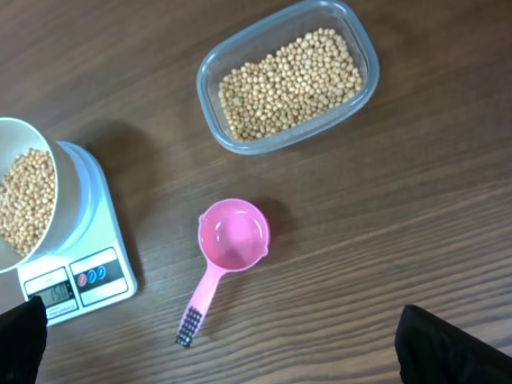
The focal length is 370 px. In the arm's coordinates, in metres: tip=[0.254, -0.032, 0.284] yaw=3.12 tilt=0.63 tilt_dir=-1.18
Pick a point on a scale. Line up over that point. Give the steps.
Scale: at (80, 277)
Spot straight below the gripper: (304, 262)
Error right in the picture ≈ -0.262 m
Error up in the picture ≈ -0.024 m
Picture right, in the arm's axes = (cos(yaw), sin(yaw)) = (cos(3.12), sin(3.12)) = (-1.000, 0.022)
Picture up, in the arm's axes = (-sin(yaw), cos(yaw)) = (-0.022, -1.000)
Move = error right × picture right + error up × picture up = -0.262 × (-1.000, 0.022) + (-0.024) × (-0.022, -1.000) = (0.263, 0.018) m
New position = tip + move = (0.254, -0.032) + (0.263, 0.018) = (0.517, -0.014) m
Length of the move = √(0.263² + 0.018²) = 0.264 m
Lined up already (within 0.02 m)? 0.264 ≥ 0.02, so no
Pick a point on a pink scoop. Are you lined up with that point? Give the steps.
Pink scoop: at (234, 234)
Spot straight below the gripper: (304, 262)
Error right in the picture ≈ -0.072 m
Error up in the picture ≈ 0.028 m
Picture right, in the arm's axes = (cos(yaw), sin(yaw)) = (cos(3.12), sin(3.12)) = (-1.000, 0.022)
Picture up, in the arm's axes = (-sin(yaw), cos(yaw)) = (-0.022, -1.000)
Move = error right × picture right + error up × picture up = -0.072 × (-1.000, 0.022) + 0.028 × (-0.022, -1.000) = (0.071, -0.030) m
New position = tip + move = (0.254, -0.032) + (0.071, -0.030) = (0.325, -0.062) m
Length of the move = √(0.071² + (-0.030)²) = 0.077 m
Lined up (within 0.02 m)? 0.077 ≥ 0.02, so no
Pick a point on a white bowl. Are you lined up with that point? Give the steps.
White bowl: at (2, 137)
Spot straight below the gripper: (304, 262)
Error right in the picture ≈ -0.332 m
Error up in the picture ≈ 0.138 m
Picture right, in the arm's axes = (cos(yaw), sin(yaw)) = (cos(3.12), sin(3.12)) = (-1.000, 0.022)
Picture up, in the arm's axes = (-sin(yaw), cos(yaw)) = (-0.022, -1.000)
Move = error right × picture right + error up × picture up = -0.332 × (-1.000, 0.022) + 0.138 × (-0.022, -1.000) = (0.329, -0.145) m
New position = tip + move = (0.254, -0.032) + (0.329, -0.145) = (0.583, -0.177) m
Length of the move = √(0.329² + (-0.145)²) = 0.360 m
Lined up (within 0.02 m)? 0.360 ≥ 0.02, so no
